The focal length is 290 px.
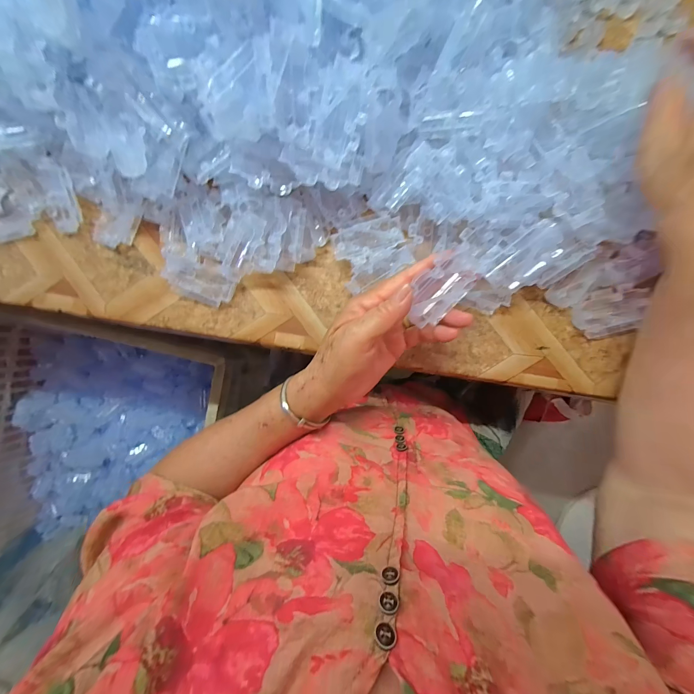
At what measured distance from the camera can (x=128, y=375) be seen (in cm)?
74.2

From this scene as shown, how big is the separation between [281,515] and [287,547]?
0.023 meters

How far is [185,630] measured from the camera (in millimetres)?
156

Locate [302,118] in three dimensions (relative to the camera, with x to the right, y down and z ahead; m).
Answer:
(-0.036, -0.184, 0.236)

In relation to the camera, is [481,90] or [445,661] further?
[481,90]

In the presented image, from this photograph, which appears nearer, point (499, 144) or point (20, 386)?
point (499, 144)

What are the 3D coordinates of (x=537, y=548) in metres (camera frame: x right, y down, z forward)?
(0.140, 0.148, 0.215)

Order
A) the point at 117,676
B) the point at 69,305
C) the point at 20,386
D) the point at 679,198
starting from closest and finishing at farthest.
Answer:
the point at 117,676, the point at 679,198, the point at 69,305, the point at 20,386

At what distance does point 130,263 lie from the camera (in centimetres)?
32.5

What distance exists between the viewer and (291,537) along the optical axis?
20.7 centimetres

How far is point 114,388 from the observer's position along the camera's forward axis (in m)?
0.745

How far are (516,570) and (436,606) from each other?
7.6cm

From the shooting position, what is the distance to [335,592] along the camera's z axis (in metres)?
0.170

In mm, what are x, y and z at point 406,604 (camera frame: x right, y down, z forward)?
(34, 148, 168)

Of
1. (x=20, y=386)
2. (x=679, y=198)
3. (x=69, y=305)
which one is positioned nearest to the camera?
(x=679, y=198)

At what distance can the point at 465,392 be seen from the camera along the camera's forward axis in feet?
1.536

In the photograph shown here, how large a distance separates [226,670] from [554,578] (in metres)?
0.206

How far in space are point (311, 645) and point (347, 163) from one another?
0.318 metres

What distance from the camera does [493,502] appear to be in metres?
0.249

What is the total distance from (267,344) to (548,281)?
292 millimetres

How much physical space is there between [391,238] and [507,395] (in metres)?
0.320

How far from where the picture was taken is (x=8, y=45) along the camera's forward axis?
0.758 ft

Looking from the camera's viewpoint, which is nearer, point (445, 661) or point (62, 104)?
point (445, 661)
